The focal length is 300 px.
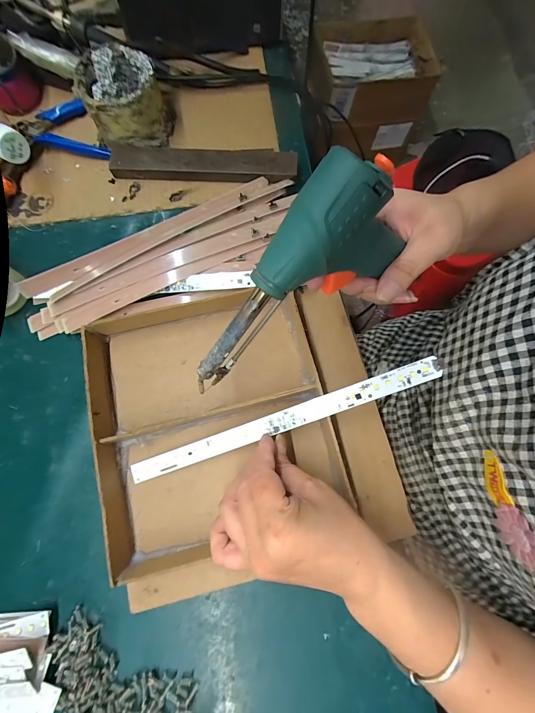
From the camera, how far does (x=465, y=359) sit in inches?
8.93

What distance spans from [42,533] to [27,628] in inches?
2.70

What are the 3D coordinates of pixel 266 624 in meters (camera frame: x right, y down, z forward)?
(-0.001, 0.229, 0.256)

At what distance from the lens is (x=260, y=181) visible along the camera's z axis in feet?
1.095

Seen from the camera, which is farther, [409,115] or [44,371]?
[409,115]

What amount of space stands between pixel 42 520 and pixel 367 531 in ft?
0.944

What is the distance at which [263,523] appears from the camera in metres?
0.191

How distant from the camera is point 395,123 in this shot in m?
1.006

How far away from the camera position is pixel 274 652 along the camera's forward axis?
251 mm

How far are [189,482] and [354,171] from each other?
271 millimetres

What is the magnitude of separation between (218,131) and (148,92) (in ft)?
0.282

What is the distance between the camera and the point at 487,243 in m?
0.291

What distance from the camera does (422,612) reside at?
189 mm

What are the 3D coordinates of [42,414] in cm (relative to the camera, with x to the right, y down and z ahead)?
(-22.3, 5.8, 29.7)

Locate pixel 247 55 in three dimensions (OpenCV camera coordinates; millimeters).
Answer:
(-25, -381, 379)

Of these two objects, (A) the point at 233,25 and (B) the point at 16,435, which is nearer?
(B) the point at 16,435

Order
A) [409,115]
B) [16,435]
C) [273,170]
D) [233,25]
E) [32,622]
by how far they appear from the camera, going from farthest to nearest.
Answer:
[409,115] > [233,25] > [273,170] > [16,435] > [32,622]

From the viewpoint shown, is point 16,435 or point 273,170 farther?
point 273,170

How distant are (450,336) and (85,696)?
417mm

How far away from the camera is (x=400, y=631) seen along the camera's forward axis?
0.635 ft

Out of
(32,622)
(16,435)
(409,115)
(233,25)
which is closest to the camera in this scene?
(32,622)

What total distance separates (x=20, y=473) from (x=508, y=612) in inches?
19.95

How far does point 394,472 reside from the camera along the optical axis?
0.276 metres
